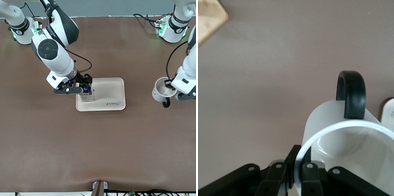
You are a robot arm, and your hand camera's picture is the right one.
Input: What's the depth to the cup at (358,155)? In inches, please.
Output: 7.5
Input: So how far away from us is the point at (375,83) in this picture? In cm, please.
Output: 42.1
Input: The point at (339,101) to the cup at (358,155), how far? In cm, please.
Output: 7.7
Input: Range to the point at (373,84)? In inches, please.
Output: 16.6
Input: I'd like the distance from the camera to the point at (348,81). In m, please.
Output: 0.125
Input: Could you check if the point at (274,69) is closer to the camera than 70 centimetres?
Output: yes
